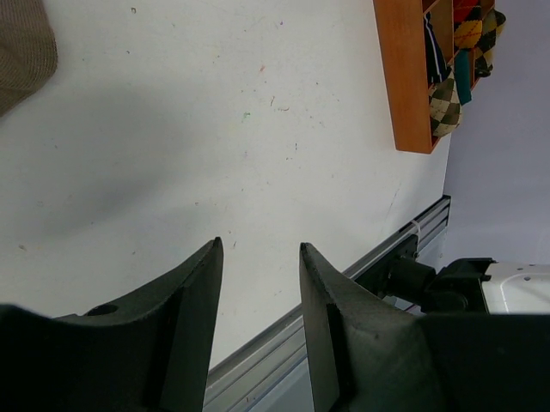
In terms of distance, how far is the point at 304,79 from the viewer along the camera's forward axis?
0.996ft

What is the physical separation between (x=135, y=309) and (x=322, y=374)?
46 millimetres

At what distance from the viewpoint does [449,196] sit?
722 mm

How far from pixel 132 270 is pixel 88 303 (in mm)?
32

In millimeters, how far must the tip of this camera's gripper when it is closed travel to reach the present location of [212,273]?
31

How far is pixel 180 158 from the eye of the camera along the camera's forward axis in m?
0.229

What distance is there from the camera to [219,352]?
304 mm

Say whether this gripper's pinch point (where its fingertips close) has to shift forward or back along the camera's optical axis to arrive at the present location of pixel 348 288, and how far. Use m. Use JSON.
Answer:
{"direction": "back", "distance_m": 0.058}

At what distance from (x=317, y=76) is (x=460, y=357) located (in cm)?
31.7

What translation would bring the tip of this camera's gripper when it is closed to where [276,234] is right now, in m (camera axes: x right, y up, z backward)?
(0.008, -0.008, -0.175)

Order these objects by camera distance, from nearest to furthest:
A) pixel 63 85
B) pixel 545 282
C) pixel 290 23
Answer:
pixel 63 85, pixel 290 23, pixel 545 282

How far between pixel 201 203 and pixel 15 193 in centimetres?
11.4

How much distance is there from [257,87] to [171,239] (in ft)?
0.442

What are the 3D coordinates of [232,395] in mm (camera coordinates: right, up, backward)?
(-41, -184, -328)

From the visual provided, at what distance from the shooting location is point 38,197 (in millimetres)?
174

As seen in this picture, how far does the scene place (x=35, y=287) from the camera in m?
0.183

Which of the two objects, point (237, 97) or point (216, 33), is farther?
point (237, 97)

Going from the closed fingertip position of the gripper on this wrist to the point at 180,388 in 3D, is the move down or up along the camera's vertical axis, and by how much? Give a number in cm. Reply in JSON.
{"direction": "down", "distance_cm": 2.9}

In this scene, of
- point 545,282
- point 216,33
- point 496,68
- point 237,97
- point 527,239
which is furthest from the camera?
point 527,239

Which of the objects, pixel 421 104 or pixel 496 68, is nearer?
pixel 421 104

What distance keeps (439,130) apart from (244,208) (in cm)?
30.6

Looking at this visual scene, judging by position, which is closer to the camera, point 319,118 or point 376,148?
point 319,118

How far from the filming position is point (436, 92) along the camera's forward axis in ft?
1.335

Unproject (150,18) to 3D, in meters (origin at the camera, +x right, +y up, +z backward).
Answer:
(-0.072, 0.111, -0.194)

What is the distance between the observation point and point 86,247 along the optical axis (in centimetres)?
19.8

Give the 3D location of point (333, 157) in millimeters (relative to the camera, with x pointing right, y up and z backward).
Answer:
(64, 55, -365)

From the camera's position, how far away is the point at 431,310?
18.18 inches
